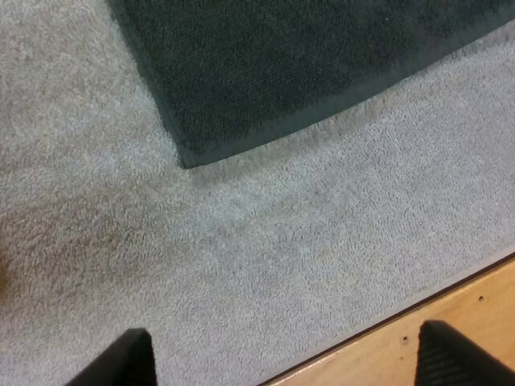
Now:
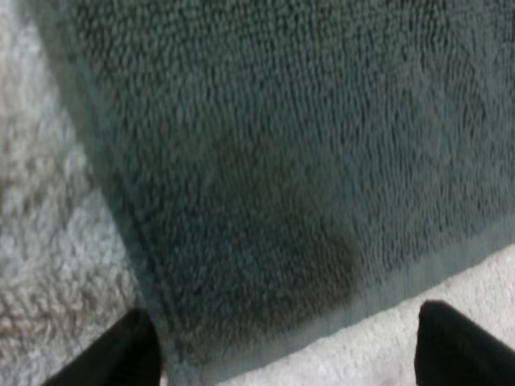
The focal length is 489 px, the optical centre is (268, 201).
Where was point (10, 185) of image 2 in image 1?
[91, 47]
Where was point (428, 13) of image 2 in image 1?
out of view
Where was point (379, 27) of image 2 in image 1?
out of view
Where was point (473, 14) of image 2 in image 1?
out of view
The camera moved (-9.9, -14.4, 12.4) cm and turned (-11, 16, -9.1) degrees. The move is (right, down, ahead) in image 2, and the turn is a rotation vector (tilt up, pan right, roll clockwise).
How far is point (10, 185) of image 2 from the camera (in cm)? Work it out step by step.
Same point in image 1: (91, 47)
Lens distortion: small
With the camera's turn undone = (91, 47) rotated by (11, -16, 9.1) degrees = (-70, -148)
Shift in y = -148 - 185 = -333 px
Pixels from centre = -148 - 201 = -349 px
Depth = (focal length * move down - pixels from centre * move ahead) / shift = (489 * (-14.4) - (-349) * 12.4) / (-333) = (-7041.6 - (-4327.6)) / (-333) = -2714 / (-333) = 8.2 cm
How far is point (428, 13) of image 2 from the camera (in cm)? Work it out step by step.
Same point in image 1: out of view, so can't triangulate
Depth by eye ≈ 11.8 cm
